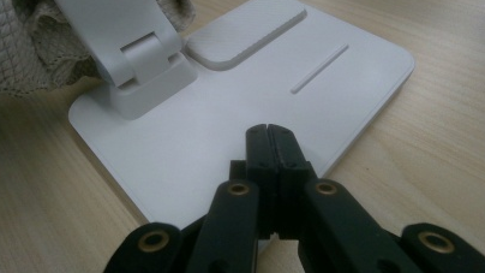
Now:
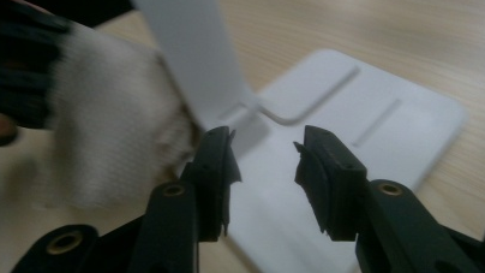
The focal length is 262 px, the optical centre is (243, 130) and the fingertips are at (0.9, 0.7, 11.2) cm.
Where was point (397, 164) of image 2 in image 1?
[338, 113]
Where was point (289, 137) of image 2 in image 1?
[219, 84]
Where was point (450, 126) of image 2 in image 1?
[397, 78]
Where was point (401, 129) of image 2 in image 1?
[345, 76]
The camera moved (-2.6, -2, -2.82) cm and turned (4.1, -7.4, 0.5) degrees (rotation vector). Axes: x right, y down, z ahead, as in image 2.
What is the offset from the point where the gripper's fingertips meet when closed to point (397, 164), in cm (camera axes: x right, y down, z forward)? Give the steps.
In image 1: (338, 113)
Lens distortion: small
Corrected for the turn = (338, 113) rotated by (-4.1, 7.4, -0.5) degrees = (378, 130)
Parallax in y = 130 - 164 = -34 px
Pixels from centre = 130 - 130 = 0 px
Depth = (focal length * move down - pixels from centre * move ahead) / parallax = (262 * (-2) - 0 * (-2.82)) / (-34) = (-524 - 0) / (-34) = -524 / (-34) = 15.4 cm
Right of the camera = (x - centre x) * depth / focal length = (397 - 243) * 15.4 / 262 = 9.1 cm
Down from the camera = (y - centre y) * depth / focal length = (164 - 130) * 15.4 / 262 = 2.0 cm
From the fingertips = (right, down, depth) - fingertips = (9.1, 2.0, 15.4) - (0.9, 0.7, 11.2) = (8.2, 1.3, 4.2) cm
Between the fingers? no
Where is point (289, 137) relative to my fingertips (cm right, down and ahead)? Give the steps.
In image 1: (219, 84)
Lens distortion: small
Corrected for the turn = (219, 84) rotated by (-4.1, 7.4, -0.5) degrees = (253, 103)
Parallax in x = 253 - 289 = -36 px
Pixels from centre = 253 - 243 = 10 px
Depth = (focal length * move right - pixels from centre * move ahead) / parallax = (262 * (-2.6) - 10 * (-2.82)) / (-36) = (-681.2 - (-28.2)) / (-36) = -653 / (-36) = 18.1 cm
Right of the camera = (x - centre x) * depth / focal length = (289 - 243) * 18.1 / 262 = 3.2 cm
Down from the camera = (y - centre y) * depth / focal length = (137 - 130) * 18.1 / 262 = 0.5 cm
From the fingertips = (right, down, depth) - fingertips = (3.2, 0.5, 18.1) - (0.9, 0.7, 11.2) = (2.3, -0.2, 6.9) cm
Between the fingers? no
